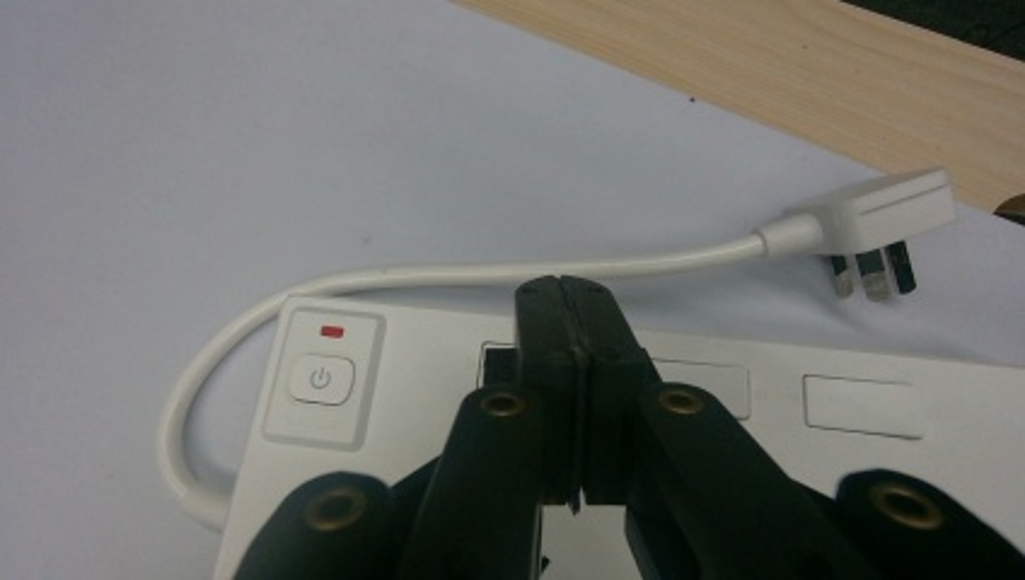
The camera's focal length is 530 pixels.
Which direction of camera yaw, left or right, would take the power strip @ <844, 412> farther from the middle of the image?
left

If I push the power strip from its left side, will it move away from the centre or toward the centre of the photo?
away from the centre

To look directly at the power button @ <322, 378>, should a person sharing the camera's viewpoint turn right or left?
left

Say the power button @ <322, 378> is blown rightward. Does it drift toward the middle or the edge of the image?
the middle

